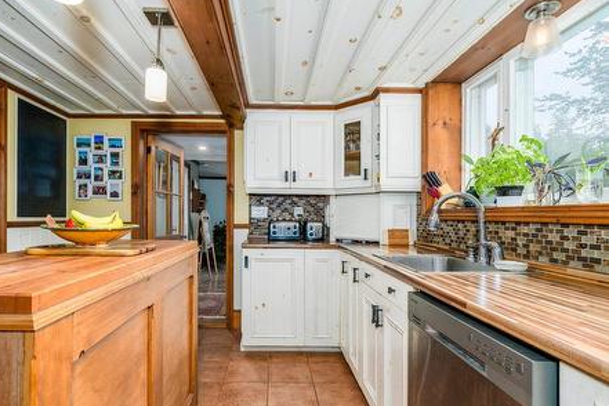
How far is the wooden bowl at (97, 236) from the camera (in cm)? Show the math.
Edges: (45, 227), (138, 225)
Physical size ≈ 34.2 cm
Apparent size = √((138 − 45)² + (227 − 225)²) = 93 px
Focal length ≈ 370 px
Distance from the camera = focal length × physical size ÷ apparent size = 370 × 34.2 ÷ 93 = 136.1 cm
